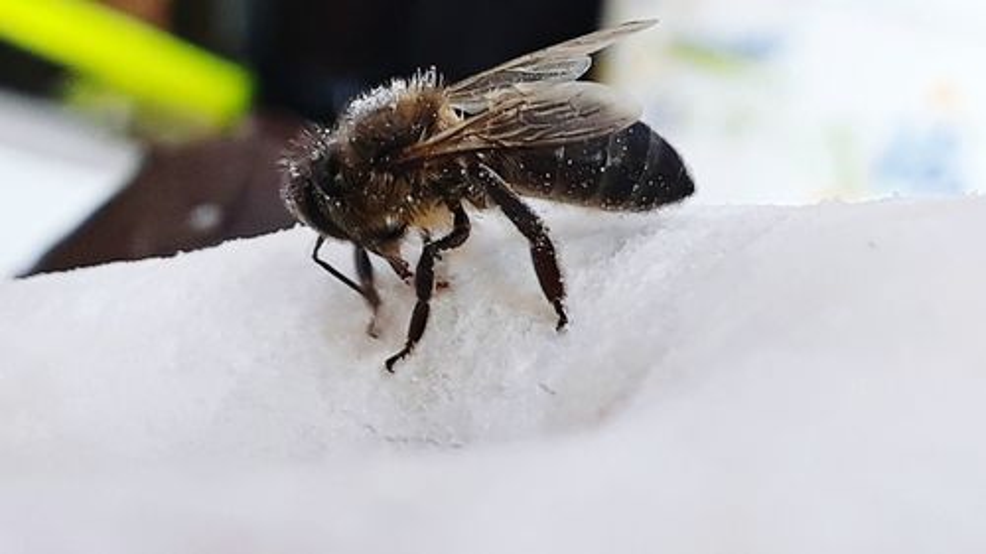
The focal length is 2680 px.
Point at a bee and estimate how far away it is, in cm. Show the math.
Position in the image: (476, 164)
Edge pixels: (290, 211), (645, 125)
Span in the image = sqrt((645 - 290)^2 + (211 - 125)^2) = 365 px
Actual span: about 1.1 cm
Distance from the camera = focal length * actual span / span in the image = 2680 * 1.1 / 365 = 8.1 cm
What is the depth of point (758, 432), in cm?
6.0
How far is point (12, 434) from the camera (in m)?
0.071
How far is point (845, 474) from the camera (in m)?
0.059
